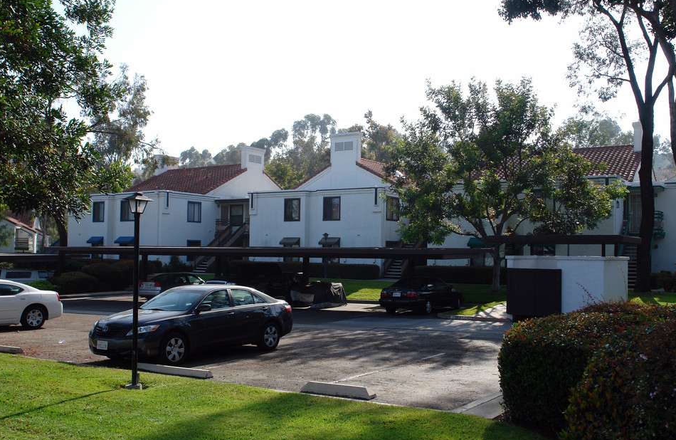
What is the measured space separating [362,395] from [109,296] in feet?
84.6

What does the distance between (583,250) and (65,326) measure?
2651 centimetres

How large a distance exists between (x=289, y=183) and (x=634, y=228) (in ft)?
134

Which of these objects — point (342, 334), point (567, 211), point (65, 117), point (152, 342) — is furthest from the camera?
point (567, 211)

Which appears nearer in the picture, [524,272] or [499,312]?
[524,272]

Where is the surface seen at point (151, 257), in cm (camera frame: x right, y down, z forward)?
(-1453, 292, 4712)

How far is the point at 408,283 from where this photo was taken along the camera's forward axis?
906 inches

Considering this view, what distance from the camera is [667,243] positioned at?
1377 inches

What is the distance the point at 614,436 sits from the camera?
371 centimetres

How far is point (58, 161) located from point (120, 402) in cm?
342

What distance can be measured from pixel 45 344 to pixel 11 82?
7.85 metres

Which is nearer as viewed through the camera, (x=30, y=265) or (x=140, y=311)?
(x=140, y=311)

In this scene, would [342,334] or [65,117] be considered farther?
[342,334]

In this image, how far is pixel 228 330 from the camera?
12428mm

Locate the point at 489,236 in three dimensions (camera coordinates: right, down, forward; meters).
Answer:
(5.44, 0.60, 21.39)

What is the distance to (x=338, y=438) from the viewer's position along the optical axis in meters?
6.14

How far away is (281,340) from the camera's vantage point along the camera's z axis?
1548 centimetres

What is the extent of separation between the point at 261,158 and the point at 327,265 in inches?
671

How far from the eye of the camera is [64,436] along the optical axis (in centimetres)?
616

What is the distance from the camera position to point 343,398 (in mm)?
8402

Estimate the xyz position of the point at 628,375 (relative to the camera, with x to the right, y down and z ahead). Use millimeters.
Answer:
(1920, 1027, 3887)

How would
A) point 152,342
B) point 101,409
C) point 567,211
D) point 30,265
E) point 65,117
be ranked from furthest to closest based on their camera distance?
point 30,265 > point 567,211 > point 152,342 > point 65,117 > point 101,409

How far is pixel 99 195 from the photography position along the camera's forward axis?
48.1m
